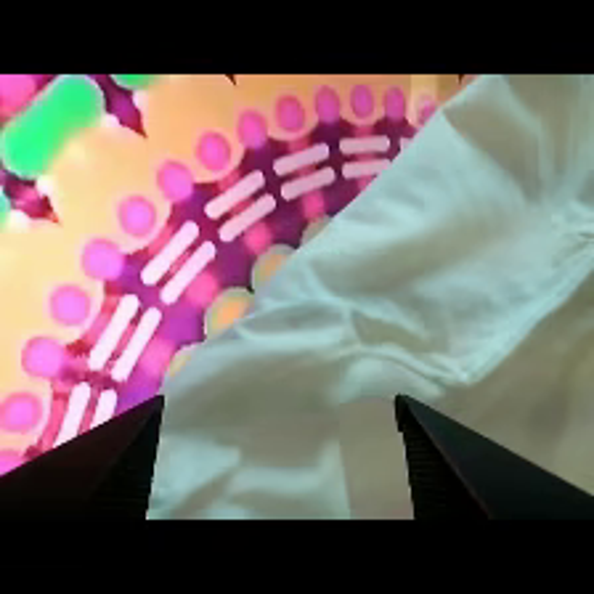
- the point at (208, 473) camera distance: 34.3 cm
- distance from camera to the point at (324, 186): 35.9 cm
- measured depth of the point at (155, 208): 31.0 cm
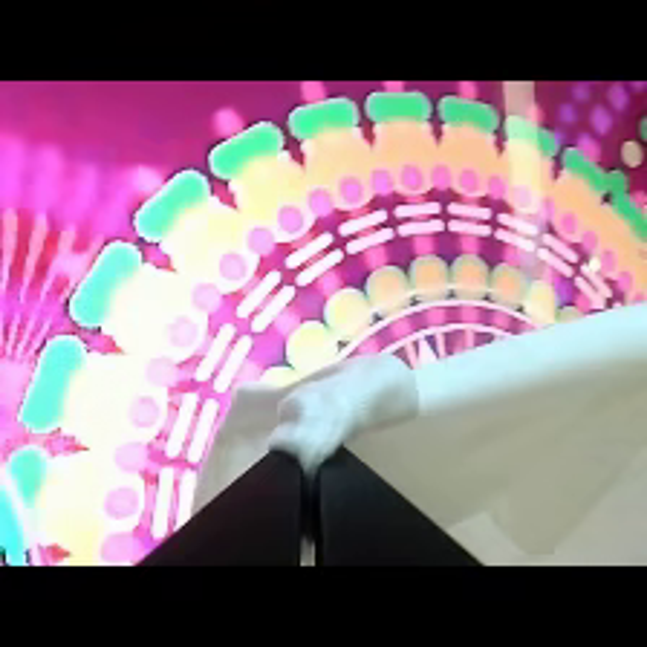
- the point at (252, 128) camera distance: 44.3 cm
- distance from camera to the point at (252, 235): 44.2 cm
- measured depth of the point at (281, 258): 45.0 cm
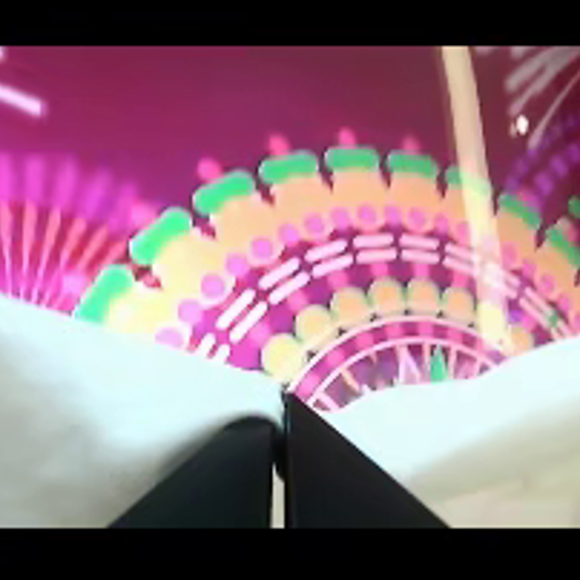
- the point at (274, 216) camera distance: 51.2 cm
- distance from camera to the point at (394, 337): 53.3 cm
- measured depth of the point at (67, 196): 45.1 cm
